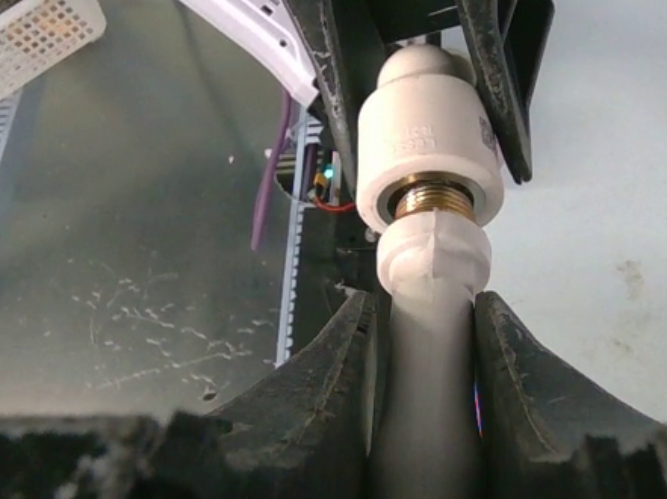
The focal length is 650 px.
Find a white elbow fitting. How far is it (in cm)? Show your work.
Position in the image: (425, 133)
Opposite edges: (358, 141), (491, 132)
Size in the image = √((491 - 358)² + (141 - 132)²) = 133 px
True size ≈ 3.4 cm
Distance = focal length × true size / size in the image = 650 × 3.4 / 133 = 16.6 cm
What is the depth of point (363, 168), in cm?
16.4
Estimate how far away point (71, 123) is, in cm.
71.0
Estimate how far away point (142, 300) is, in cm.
61.0
